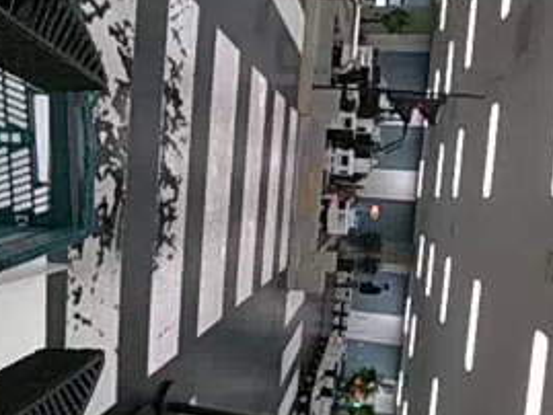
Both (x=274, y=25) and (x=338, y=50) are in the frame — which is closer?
(x=274, y=25)

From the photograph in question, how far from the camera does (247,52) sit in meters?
3.907

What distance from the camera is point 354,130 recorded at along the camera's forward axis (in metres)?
9.229

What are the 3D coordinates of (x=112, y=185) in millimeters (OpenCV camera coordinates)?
(-763, -100, 2063)

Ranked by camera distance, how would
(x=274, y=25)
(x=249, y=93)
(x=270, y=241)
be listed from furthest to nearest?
(x=270, y=241) → (x=274, y=25) → (x=249, y=93)

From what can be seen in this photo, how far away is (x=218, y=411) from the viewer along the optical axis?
274.0 cm

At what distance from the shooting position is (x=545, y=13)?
4.469 m

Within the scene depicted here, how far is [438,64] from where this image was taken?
1193.0cm

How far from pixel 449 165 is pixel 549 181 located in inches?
208.09

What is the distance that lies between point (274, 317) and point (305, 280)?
94.7 centimetres

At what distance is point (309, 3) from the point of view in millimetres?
6301

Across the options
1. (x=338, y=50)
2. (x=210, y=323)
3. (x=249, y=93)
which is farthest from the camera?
(x=338, y=50)

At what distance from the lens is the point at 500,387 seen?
4.663 metres

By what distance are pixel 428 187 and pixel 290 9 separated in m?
7.817

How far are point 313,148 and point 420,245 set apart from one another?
6540mm

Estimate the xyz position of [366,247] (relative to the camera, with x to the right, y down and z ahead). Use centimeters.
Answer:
(293.6, 131.1, 1451.2)

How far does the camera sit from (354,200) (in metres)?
9.999

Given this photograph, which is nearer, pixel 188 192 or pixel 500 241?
pixel 188 192

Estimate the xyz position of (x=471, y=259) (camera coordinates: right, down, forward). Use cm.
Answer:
(287.8, 77.6, 655.8)

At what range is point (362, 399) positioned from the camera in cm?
1016.6

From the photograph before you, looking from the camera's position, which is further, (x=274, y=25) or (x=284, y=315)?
(x=284, y=315)

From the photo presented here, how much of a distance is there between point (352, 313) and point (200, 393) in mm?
11745

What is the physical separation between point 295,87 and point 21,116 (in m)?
5.804
